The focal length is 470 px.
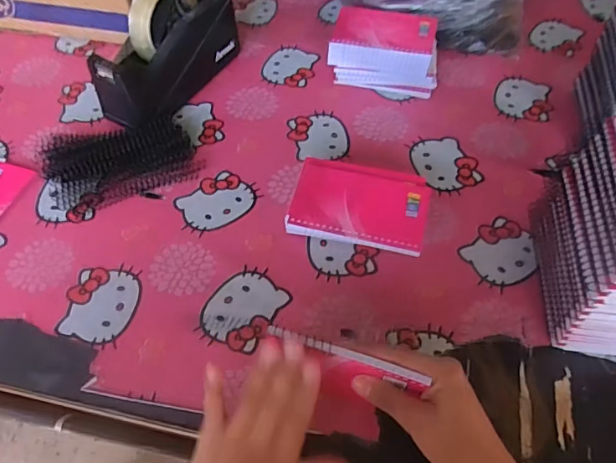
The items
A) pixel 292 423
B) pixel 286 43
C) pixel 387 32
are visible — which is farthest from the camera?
pixel 286 43

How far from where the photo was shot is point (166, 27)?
58.1 centimetres

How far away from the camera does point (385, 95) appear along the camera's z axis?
25.00 inches

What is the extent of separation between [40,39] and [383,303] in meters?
0.659

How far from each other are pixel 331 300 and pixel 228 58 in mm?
396

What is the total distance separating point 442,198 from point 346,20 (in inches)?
11.81

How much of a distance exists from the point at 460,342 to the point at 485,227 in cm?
14.1

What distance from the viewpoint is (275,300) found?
468 millimetres

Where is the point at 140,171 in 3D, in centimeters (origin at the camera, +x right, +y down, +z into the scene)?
(-20.0, -7.2, 56.3)

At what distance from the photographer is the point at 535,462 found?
0.386 meters

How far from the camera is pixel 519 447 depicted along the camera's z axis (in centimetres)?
39.0

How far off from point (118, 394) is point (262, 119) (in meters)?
0.371

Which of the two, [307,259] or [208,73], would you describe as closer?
[307,259]

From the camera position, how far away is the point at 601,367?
0.428 metres

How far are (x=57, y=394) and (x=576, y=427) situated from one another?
0.458 meters

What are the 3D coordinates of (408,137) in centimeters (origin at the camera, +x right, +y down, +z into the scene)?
(12.7, -11.7, 58.8)

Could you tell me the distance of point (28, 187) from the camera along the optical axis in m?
0.554

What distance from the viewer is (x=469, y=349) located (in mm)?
438

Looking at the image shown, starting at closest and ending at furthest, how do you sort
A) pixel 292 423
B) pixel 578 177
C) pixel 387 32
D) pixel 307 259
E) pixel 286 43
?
pixel 292 423
pixel 578 177
pixel 307 259
pixel 387 32
pixel 286 43

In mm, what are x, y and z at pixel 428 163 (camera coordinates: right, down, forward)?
(145, -82, 565)

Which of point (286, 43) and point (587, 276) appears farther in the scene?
point (286, 43)

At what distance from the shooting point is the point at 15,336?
454 millimetres

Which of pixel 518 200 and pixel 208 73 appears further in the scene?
pixel 208 73
